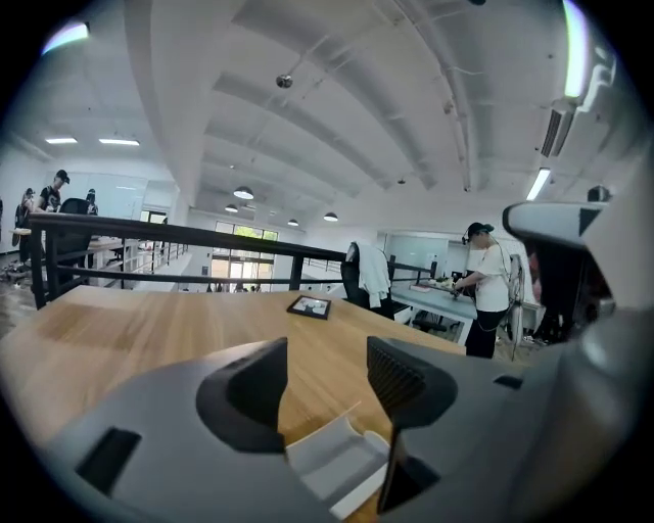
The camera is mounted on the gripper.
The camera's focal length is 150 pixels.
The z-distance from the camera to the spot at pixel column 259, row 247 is 30.5 inches.
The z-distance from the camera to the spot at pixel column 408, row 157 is 111.2 inches.
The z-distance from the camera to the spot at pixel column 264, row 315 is 18.8 inches.
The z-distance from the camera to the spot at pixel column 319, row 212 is 253.0 inches.
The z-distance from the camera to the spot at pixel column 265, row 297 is 25.5 inches.
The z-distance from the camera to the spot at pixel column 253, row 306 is 20.6 inches.
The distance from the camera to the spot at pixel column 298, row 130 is 109.8 inches.
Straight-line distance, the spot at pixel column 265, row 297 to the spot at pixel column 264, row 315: 7.2 inches.
